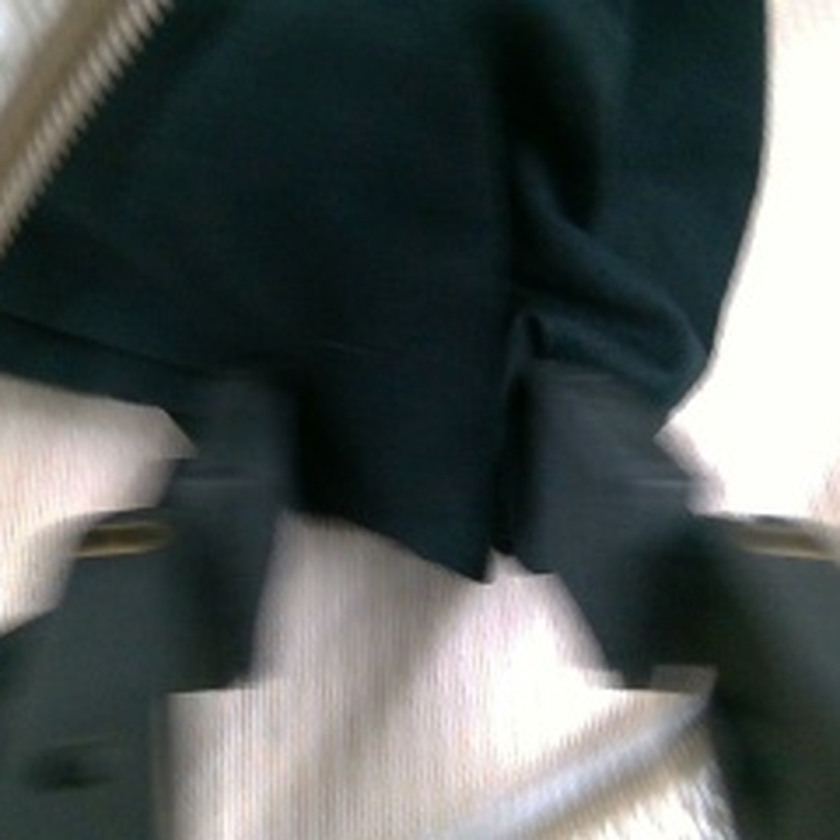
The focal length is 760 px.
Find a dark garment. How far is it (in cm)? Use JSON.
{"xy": [397, 197], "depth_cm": 10.0}
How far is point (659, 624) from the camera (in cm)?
7.7
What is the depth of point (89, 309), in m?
0.122
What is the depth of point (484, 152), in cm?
9.7
